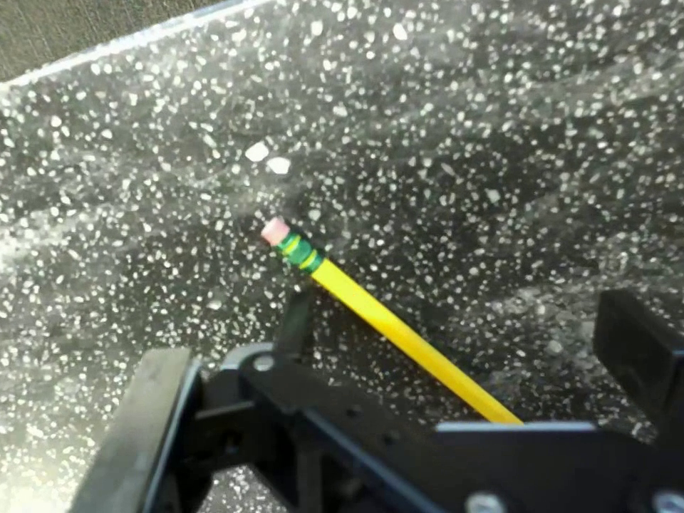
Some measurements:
Operator: Can you tell if the point at column 94, row 437 is closer to the camera than the pencil located at column 400, row 330? Answer in JSON.
Robot: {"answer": false}
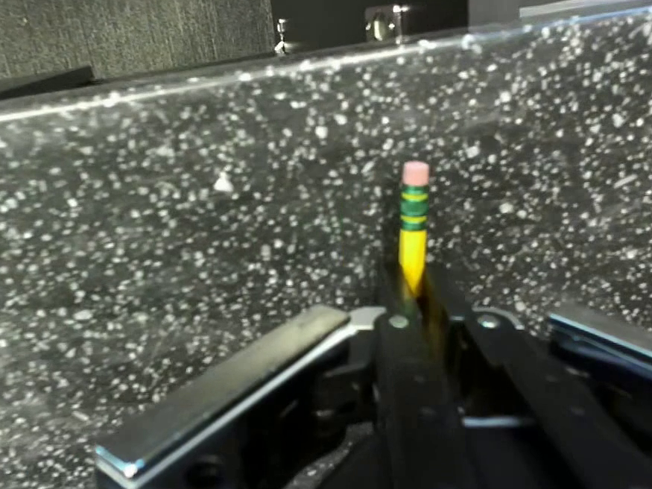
Operator: Can you tell if the point at column 240, row 55 is closer to the camera than the point at column 260, row 102? Answer in JSON.
Robot: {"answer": false}
